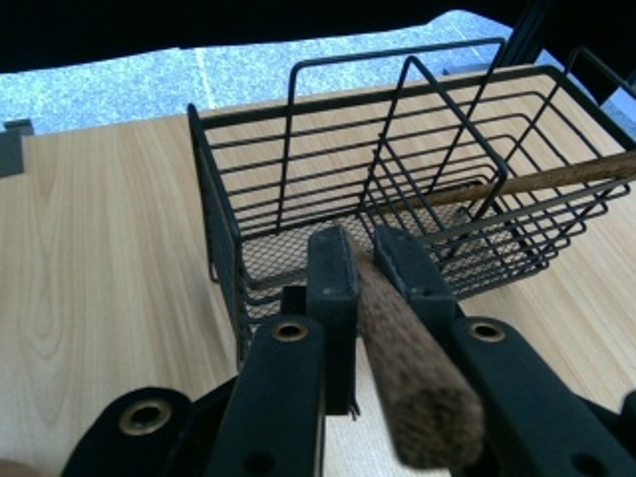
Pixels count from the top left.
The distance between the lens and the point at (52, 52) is 101.7 centimetres.
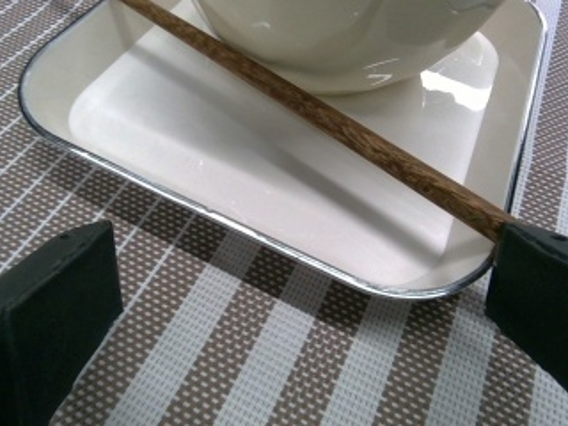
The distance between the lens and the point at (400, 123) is 14.1 centimetres.
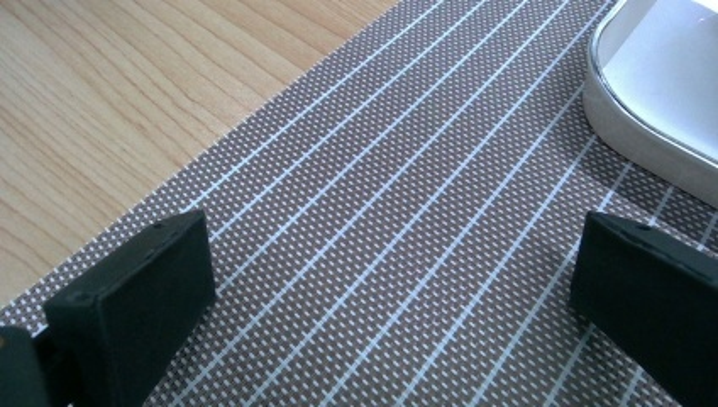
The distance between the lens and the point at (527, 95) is 12.5 centimetres.
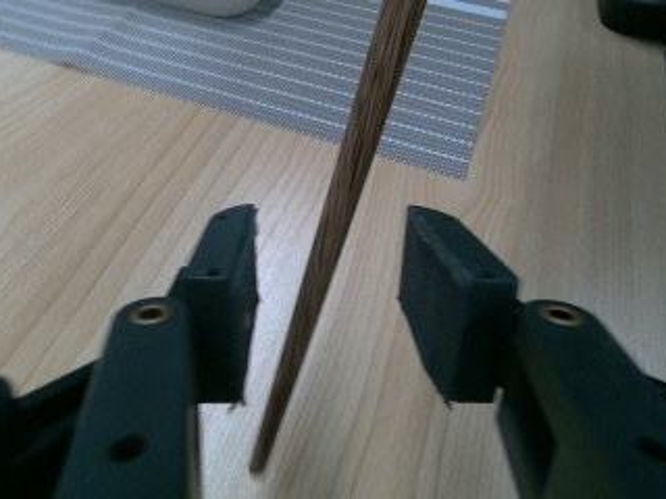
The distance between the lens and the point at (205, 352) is 8.0 centimetres.
